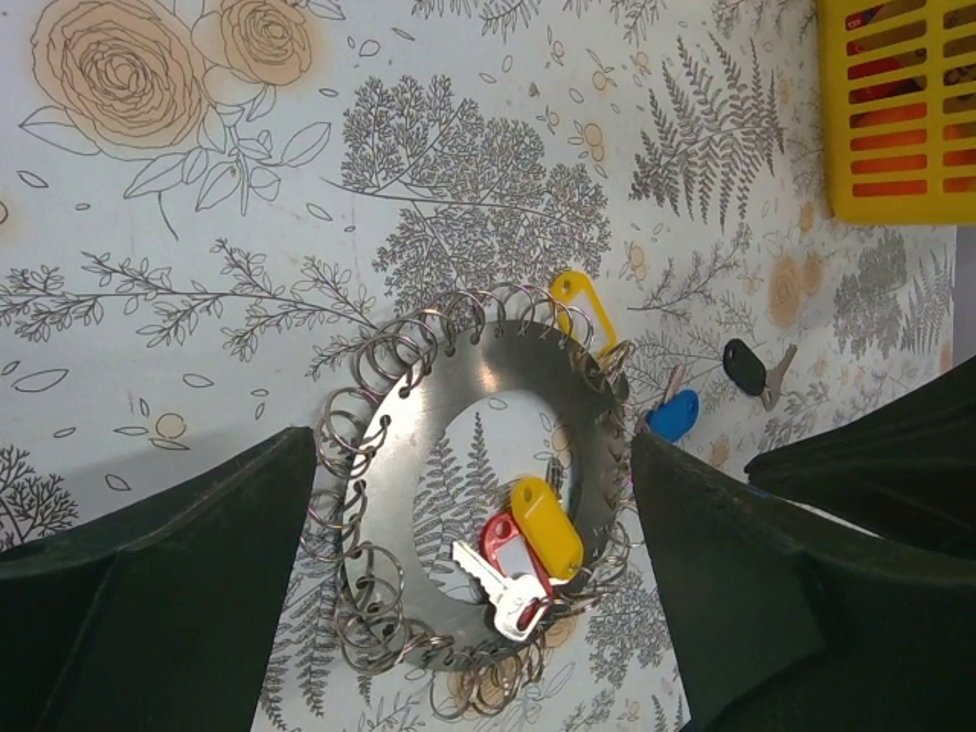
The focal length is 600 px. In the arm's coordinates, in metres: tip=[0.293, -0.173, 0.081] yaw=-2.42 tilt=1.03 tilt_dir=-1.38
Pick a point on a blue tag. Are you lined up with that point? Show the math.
Blue tag: pixel (673, 418)
Spot straight below the gripper: (350, 420)
Error right in the picture ≈ 0.177 m
Error up in the picture ≈ -0.012 m
Picture right, in the arm's axes = (cos(yaw), sin(yaw)) = (cos(-2.42), sin(-2.42)) = (-0.751, -0.661)
Picture up, in the arm's axes = (-sin(yaw), cos(yaw)) = (0.661, -0.751)
Move = error right × picture right + error up × picture up = 0.177 × (-0.751, -0.661) + (-0.012) × (0.661, -0.751) = (-0.141, -0.108) m
Goal = tip + move = (0.293, -0.173) + (-0.141, -0.108) = (0.152, -0.281) m
Length of the move = √((-0.141)² + (-0.108)²) = 0.178 m
Lined up (within 0.02 m)? 0.178 ≥ 0.02, so no
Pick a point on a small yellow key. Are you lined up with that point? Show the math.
Small yellow key: pixel (546, 526)
Spot straight below the gripper: (350, 420)
Error right in the picture ≈ 0.084 m
Error up in the picture ≈ -0.050 m
Picture right, in the arm's axes = (cos(yaw), sin(yaw)) = (cos(-2.42), sin(-2.42)) = (-0.751, -0.661)
Picture up, in the arm's axes = (-sin(yaw), cos(yaw)) = (0.661, -0.751)
Move = error right × picture right + error up × picture up = 0.084 × (-0.751, -0.661) + (-0.050) × (0.661, -0.751) = (-0.096, -0.018) m
Goal = tip + move = (0.293, -0.173) + (-0.096, -0.018) = (0.197, -0.191) m
Length of the move = √((-0.096)² + (-0.018)²) = 0.098 m
Lined up (within 0.02 m)? 0.098 ≥ 0.02, so no
